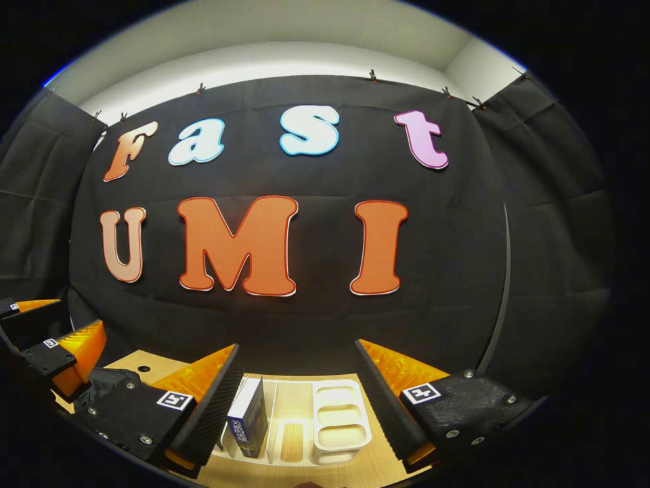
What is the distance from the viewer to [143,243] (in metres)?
0.530

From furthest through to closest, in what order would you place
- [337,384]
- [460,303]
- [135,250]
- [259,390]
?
[460,303]
[135,250]
[337,384]
[259,390]

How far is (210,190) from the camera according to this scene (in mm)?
558

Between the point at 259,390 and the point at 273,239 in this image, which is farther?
the point at 273,239

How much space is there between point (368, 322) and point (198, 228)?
613 millimetres

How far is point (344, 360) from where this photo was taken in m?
0.665

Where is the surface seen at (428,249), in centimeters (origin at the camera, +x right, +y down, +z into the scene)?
(32.8, 1.8, 63.5)

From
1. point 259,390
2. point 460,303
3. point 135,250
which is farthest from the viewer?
point 460,303

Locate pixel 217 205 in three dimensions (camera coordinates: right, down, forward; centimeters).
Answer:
(-30.0, -12.6, 55.6)

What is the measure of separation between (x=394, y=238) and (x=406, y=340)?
0.411m

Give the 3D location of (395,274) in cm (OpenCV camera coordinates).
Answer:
(21.4, 10.0, 62.5)

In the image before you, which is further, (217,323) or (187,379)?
(217,323)

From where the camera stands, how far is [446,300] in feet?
2.176

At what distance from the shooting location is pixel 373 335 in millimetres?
651

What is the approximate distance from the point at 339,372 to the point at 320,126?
3.122 feet

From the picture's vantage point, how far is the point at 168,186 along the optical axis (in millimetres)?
545

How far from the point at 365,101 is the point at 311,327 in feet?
2.899

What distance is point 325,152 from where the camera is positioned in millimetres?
586

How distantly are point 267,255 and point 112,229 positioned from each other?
2.102ft

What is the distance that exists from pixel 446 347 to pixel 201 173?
113.4 centimetres

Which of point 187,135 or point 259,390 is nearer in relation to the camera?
point 259,390

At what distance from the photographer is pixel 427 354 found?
2.227ft

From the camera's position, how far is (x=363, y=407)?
30.4cm
